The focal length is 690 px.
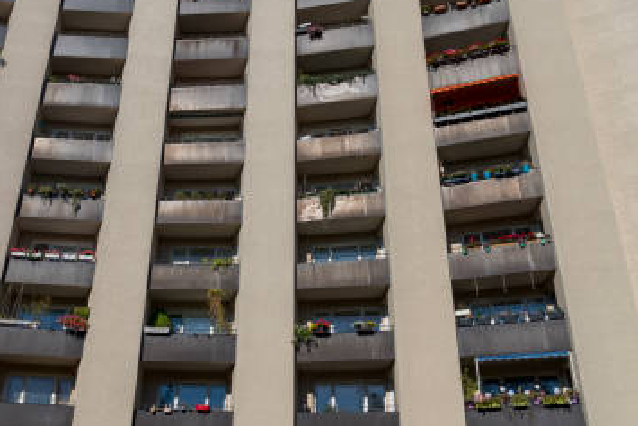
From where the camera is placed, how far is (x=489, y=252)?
2761 cm

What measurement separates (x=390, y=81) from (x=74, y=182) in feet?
51.1

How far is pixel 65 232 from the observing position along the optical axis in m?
29.7

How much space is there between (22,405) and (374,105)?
1995 centimetres

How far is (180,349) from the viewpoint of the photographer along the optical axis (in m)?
26.3

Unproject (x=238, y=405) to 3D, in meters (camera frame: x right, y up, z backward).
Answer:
(-3.00, -7.06, -25.35)

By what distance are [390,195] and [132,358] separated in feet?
40.5

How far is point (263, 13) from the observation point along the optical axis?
115ft

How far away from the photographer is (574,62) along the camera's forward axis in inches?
1202

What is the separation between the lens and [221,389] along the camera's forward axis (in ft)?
90.4

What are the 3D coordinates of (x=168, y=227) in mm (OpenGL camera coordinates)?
(-6621, -635, -29692)

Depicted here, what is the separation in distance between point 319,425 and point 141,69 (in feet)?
61.4

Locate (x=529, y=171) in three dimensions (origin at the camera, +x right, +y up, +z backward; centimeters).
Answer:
(832, 168, -2899)

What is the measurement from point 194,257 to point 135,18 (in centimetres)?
1326

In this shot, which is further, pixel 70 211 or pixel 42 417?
pixel 70 211

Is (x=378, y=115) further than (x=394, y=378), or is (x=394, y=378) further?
(x=378, y=115)

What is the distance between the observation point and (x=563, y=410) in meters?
24.4

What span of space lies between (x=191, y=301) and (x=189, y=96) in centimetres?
1045

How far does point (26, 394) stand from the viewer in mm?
26352

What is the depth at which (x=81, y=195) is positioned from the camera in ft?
96.0

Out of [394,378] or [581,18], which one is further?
[581,18]
